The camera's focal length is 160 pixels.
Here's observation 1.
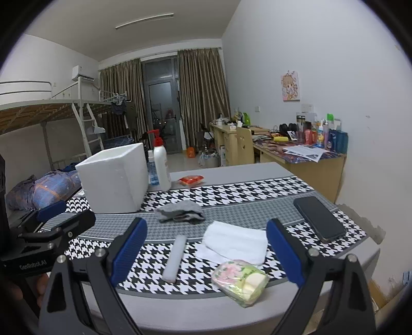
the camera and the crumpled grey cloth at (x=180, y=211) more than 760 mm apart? No.
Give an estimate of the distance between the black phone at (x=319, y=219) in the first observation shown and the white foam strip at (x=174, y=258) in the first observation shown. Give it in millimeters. 313 mm.
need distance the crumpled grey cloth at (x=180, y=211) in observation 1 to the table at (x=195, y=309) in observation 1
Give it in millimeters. 228 mm.
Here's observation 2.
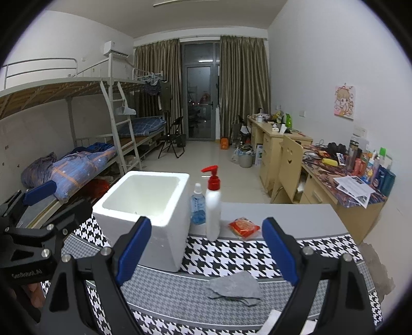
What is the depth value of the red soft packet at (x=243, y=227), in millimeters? 408 mm.
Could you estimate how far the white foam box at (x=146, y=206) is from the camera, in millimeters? 424 mm.
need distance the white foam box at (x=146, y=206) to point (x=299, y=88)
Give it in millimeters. 2449 mm.
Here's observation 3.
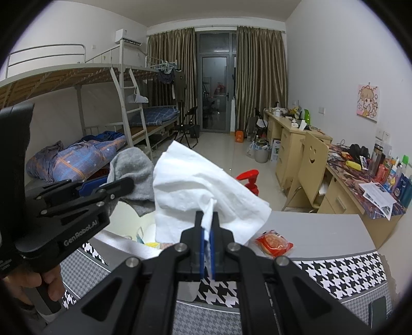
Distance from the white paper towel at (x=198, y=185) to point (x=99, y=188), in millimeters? 98 mm.
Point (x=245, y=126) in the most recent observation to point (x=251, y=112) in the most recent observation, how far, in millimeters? 355 mm.
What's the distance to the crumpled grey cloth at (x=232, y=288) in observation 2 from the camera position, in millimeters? 245 mm.
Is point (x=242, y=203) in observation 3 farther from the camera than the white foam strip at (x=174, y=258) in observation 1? No.
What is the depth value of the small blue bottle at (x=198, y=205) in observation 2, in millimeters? 425 mm.
